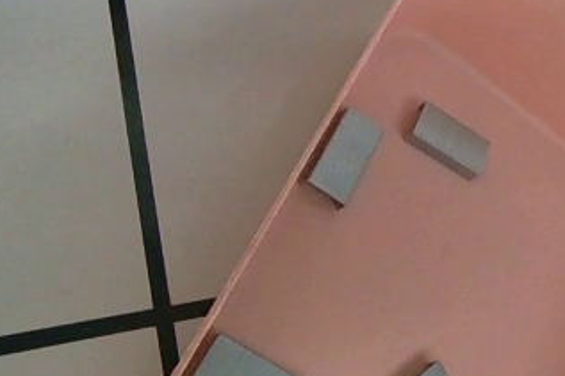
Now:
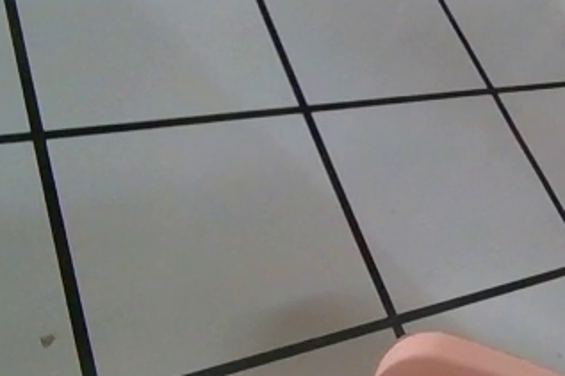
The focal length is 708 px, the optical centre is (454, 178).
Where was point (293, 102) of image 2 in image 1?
out of view
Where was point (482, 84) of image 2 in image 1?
out of view
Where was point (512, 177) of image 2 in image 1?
out of view
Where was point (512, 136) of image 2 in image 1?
out of view
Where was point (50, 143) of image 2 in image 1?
out of view
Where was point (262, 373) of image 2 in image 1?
out of view
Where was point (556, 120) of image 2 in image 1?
out of view
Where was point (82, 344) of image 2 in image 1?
out of view
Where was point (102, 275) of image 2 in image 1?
out of view
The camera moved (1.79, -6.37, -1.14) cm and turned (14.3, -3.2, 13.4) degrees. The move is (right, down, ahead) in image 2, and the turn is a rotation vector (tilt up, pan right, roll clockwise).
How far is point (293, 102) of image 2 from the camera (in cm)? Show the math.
Match in image 1: out of view, so can't triangulate
Depth ≈ 29.9 cm
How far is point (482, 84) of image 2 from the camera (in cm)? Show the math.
Match in image 1: out of view, so can't triangulate
Depth ≈ 35.4 cm
